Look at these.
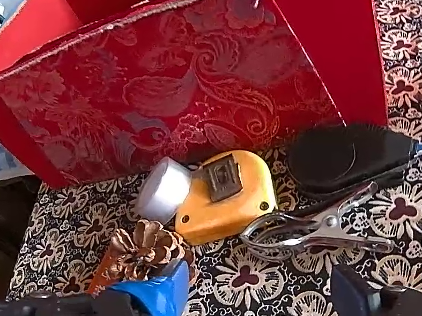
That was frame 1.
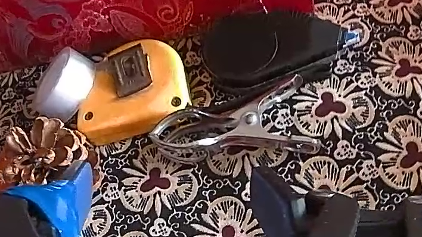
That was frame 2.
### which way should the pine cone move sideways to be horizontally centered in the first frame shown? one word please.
right

